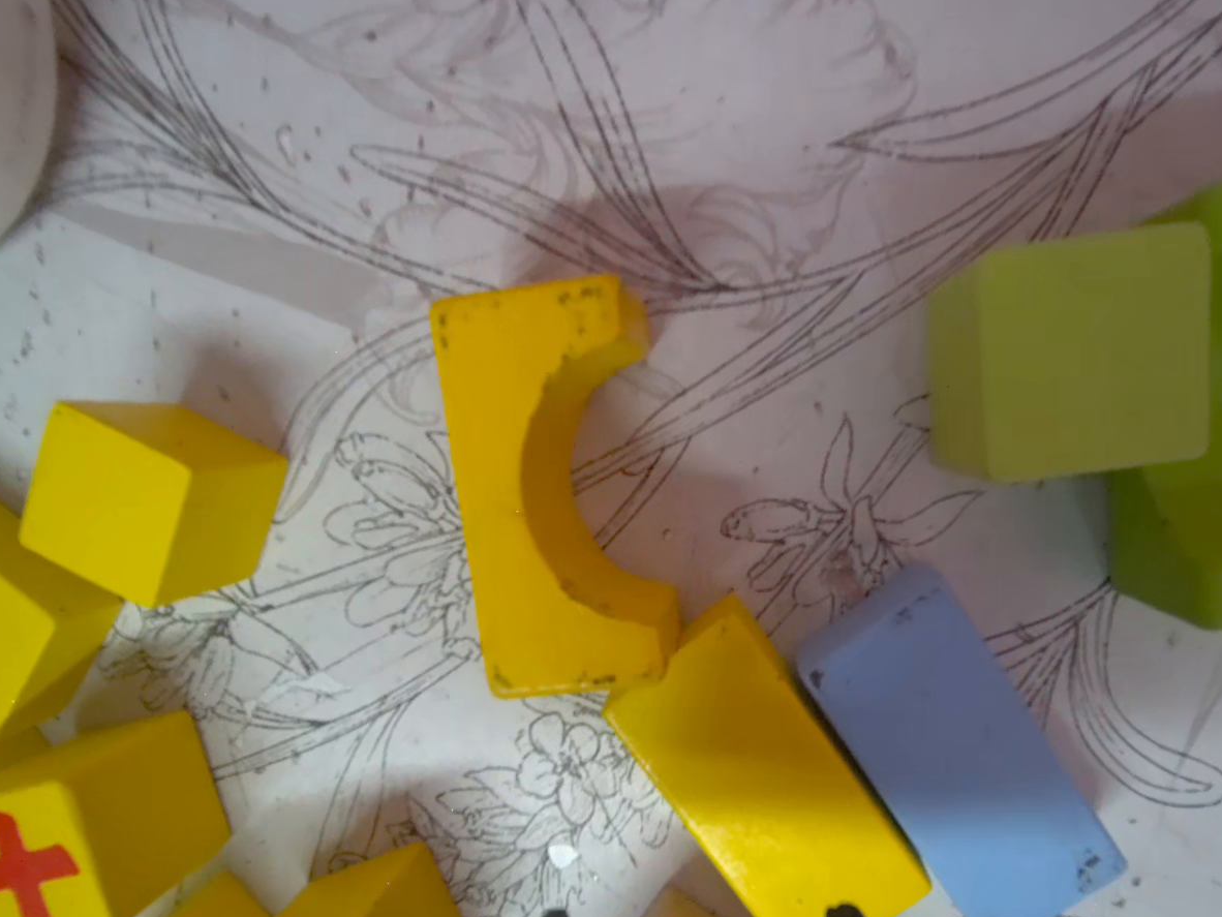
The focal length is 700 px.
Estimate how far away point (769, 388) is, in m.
0.128
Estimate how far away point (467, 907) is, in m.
0.150
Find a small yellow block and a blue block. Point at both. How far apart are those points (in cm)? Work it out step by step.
Small yellow block: pixel (725, 736), depth ~ 12.3 cm
Blue block: pixel (917, 698), depth ~ 12.0 cm
Difference in the image plane ~ 3.4 cm
Depth difference = 12.3 - 12.0 = 0.3 cm
Total distance = sqrt(difference in the image plane**2 + depth difference**2) = sqrt(3.4**2 + 0.3**2) = 3.4 cm
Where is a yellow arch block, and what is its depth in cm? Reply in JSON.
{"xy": [580, 629], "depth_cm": 10.7}
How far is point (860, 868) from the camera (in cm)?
12.6
